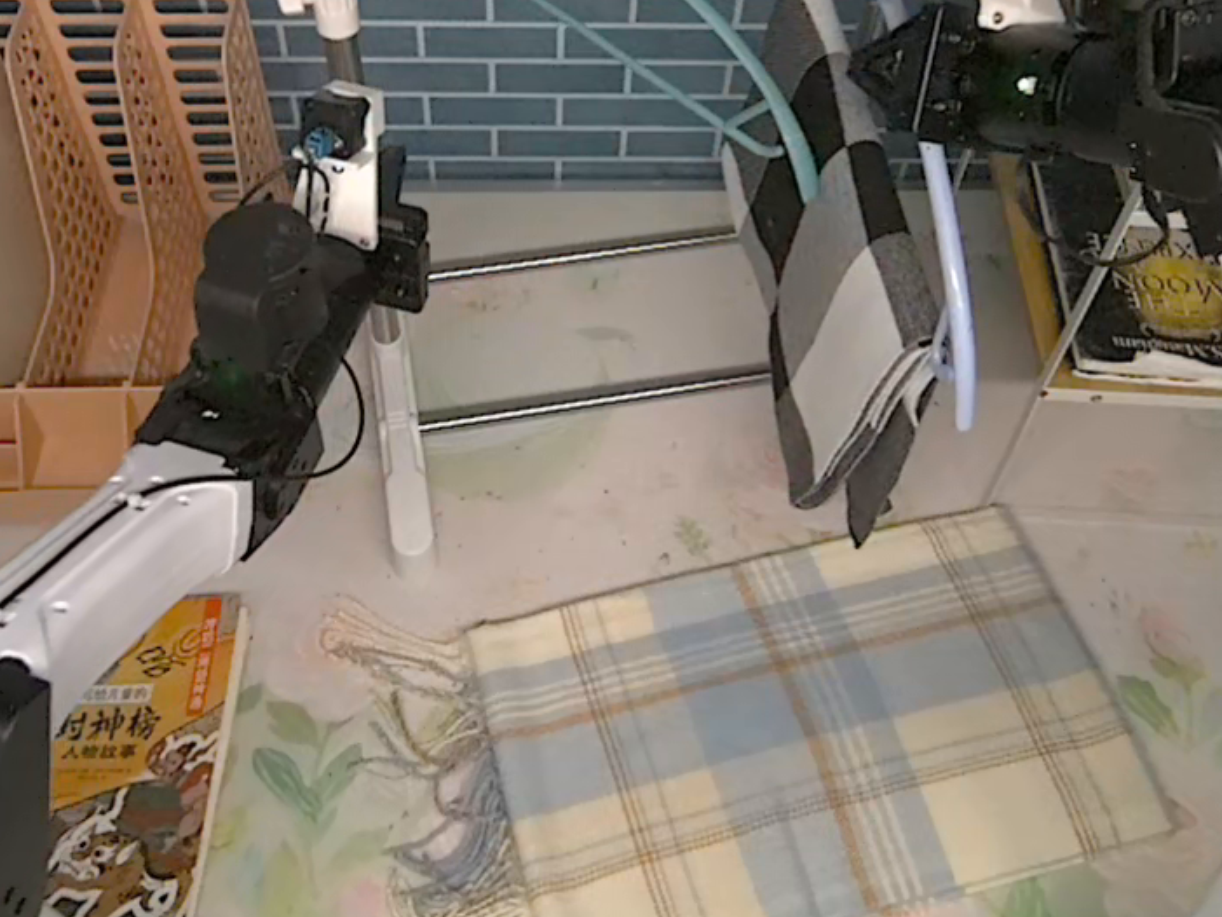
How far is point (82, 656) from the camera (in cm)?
51.3
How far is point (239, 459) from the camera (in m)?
0.63
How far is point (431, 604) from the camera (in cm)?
96.0
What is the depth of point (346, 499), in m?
0.97
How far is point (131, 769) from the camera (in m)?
0.87
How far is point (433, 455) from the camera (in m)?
1.03
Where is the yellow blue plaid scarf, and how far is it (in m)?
(750, 755), 0.879 m
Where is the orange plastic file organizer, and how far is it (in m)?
(103, 166), 1.130 m
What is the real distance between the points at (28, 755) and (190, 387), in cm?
25.8
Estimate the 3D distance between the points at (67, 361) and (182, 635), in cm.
27.8
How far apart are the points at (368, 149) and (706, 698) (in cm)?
46.0
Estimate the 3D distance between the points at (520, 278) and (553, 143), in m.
0.16
